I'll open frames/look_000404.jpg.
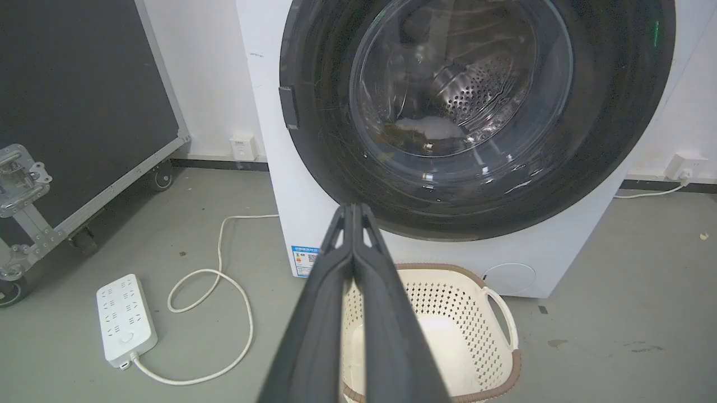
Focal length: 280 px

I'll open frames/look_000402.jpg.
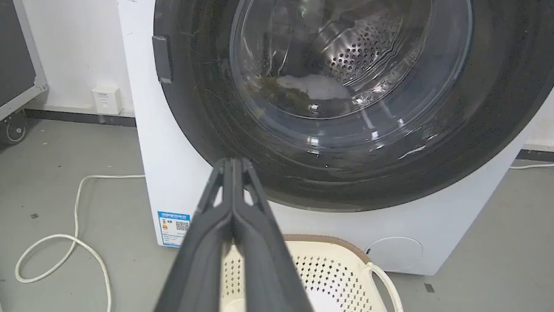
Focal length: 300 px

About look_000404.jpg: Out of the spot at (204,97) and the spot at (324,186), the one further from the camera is the spot at (204,97).
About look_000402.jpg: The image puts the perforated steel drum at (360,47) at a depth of 0.44 m.
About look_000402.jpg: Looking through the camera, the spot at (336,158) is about 0.48 m away.
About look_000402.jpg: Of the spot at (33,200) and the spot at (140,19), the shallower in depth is the spot at (140,19).
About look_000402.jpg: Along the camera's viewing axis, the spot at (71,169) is 0.88 m out.
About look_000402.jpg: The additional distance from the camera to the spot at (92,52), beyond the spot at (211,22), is 0.58 m.
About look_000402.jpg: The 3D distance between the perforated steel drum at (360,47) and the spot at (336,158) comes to 0.17 m.
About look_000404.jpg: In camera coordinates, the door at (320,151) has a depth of 0.45 m.
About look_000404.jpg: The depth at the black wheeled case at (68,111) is 0.68 m.
